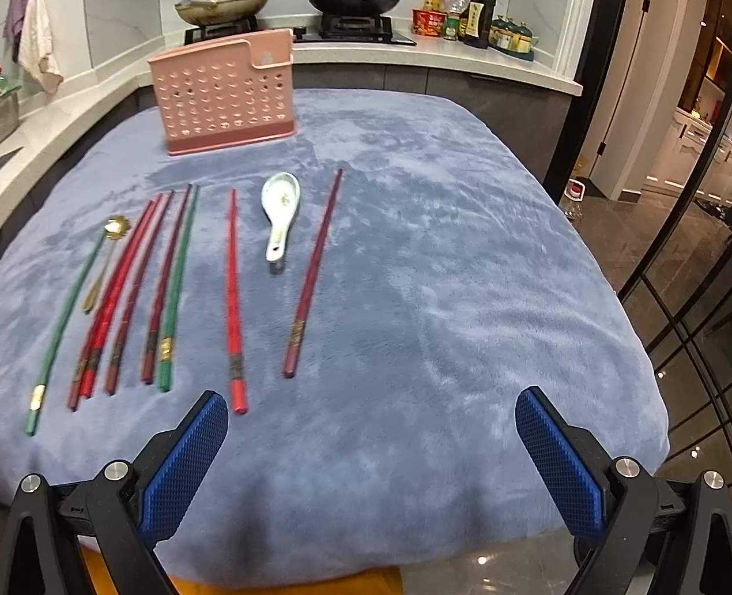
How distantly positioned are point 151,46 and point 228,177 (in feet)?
3.815

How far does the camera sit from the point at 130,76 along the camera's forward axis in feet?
2.125

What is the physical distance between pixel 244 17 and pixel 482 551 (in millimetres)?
1312

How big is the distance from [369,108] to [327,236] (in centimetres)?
33.1

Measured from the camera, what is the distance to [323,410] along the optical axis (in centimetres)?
20.1

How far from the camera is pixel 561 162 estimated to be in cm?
110.3

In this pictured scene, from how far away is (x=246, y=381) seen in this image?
21.1 centimetres

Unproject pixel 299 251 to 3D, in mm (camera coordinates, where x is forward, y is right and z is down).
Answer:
(290, -55, -38)

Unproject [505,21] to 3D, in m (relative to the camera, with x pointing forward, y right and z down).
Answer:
(1.011, 0.543, -1.083)

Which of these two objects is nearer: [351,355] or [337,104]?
[351,355]

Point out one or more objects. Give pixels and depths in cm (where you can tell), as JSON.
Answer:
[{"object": "bright red chopstick", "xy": [233, 288], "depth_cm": 25.8}, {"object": "glass partition", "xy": [717, 252]}, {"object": "holder", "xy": [224, 93], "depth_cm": 37.2}]

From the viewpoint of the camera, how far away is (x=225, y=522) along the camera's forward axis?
152 mm

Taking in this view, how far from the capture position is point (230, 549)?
14.4 cm

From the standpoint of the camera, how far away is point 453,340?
23.6 centimetres

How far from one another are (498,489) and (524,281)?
6.73 inches

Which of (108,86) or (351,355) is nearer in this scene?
(351,355)

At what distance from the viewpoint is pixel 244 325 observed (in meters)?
0.238

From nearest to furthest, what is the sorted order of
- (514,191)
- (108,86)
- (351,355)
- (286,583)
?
(286,583) → (351,355) → (514,191) → (108,86)
